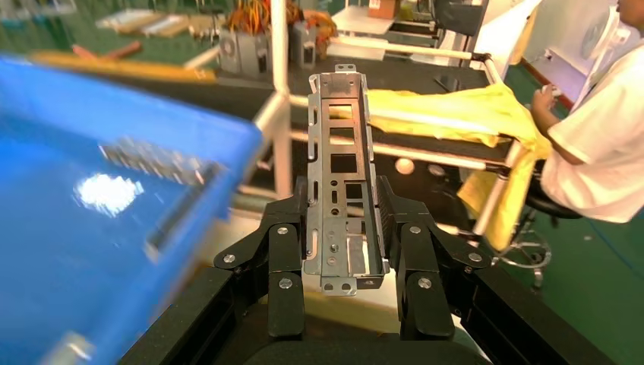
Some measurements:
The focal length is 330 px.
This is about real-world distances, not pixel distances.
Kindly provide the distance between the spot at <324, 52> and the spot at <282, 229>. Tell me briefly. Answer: Approximately 139.7 centimetres.
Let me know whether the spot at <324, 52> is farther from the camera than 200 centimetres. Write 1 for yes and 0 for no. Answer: 0
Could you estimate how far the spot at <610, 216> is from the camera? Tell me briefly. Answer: Around 106.8 centimetres.
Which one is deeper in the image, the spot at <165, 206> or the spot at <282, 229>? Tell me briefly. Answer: Looks like the spot at <165, 206>.
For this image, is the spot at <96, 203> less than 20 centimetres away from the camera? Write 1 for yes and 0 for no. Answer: 0
